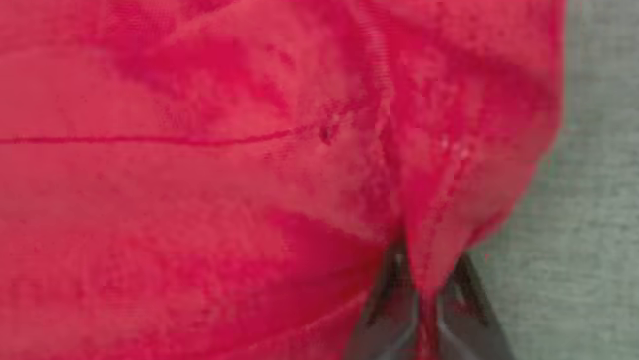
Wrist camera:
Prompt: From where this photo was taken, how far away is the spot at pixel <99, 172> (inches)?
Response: 3.8 inches

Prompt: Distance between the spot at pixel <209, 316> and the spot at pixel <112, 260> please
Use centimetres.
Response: 2.1 centimetres

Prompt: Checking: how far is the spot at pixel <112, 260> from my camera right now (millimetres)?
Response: 100 millimetres

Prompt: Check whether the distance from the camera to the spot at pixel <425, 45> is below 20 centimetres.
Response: yes

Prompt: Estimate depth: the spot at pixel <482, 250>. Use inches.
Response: 3.4 inches

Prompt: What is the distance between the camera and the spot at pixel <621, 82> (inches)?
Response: 3.2 inches

